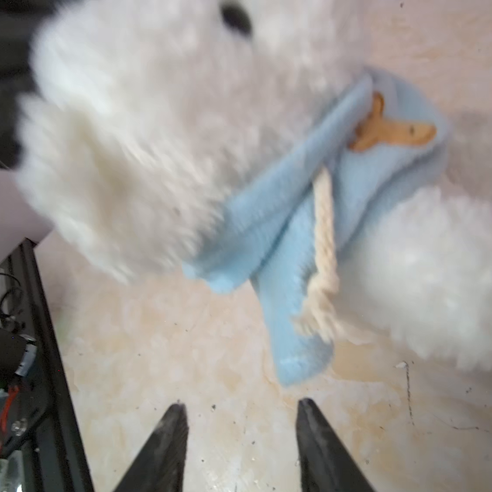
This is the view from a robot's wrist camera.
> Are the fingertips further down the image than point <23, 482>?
No.
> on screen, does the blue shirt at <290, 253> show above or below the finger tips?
In the frame, the blue shirt at <290, 253> is above the finger tips.
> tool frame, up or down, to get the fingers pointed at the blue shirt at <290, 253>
Move up.
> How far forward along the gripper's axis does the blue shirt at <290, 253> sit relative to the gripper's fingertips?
About 2.2 centimetres.
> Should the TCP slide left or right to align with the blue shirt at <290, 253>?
The answer is right.
